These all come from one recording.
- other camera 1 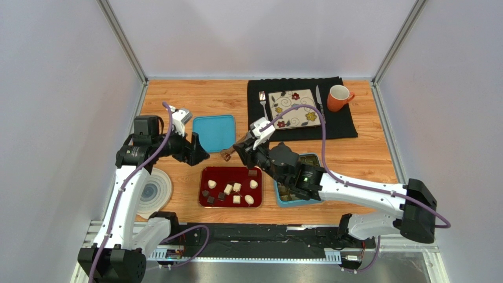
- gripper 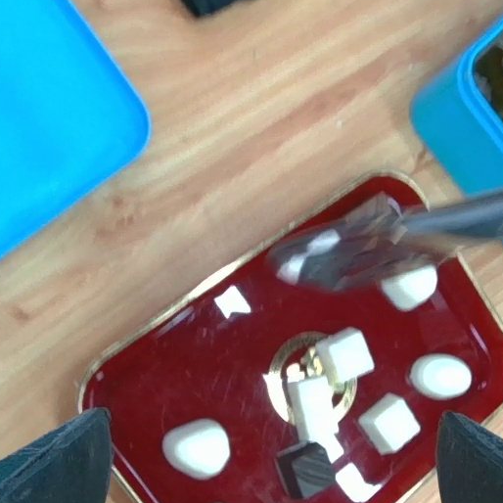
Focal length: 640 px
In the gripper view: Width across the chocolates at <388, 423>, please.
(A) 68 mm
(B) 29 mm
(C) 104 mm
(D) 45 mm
B
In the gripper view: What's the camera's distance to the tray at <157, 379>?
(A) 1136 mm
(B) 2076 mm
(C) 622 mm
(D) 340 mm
D
